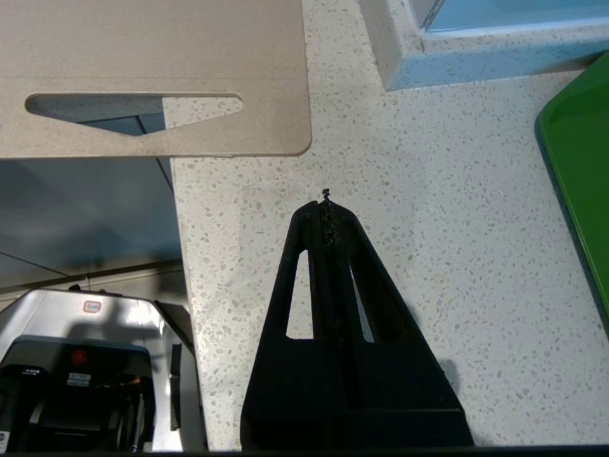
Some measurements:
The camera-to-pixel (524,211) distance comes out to 31.6 centimetres.
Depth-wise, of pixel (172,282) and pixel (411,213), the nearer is pixel (411,213).
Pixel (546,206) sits 31.9 centimetres from the camera.
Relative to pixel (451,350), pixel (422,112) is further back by 4.6 centimetres.
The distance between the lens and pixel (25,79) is 28.2 centimetres.
